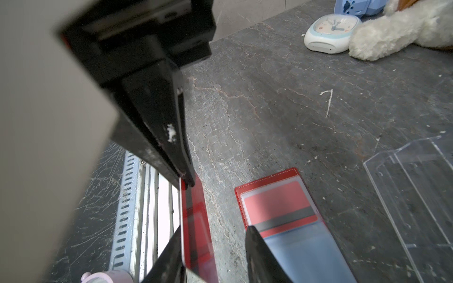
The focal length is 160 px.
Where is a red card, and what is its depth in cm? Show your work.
Pixel: (277, 207)
Edges: (242, 216), (308, 193)
Size in pixels = sqrt((308 - 242)^2 + (216 - 193)^2) = 70 px
True size: about 10.0 cm
Distance from the camera = focal length * true size / size in pixels = 160 * 10.0 / 70 = 22.9 cm
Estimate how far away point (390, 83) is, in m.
0.286
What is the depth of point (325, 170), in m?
0.245
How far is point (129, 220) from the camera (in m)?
0.290
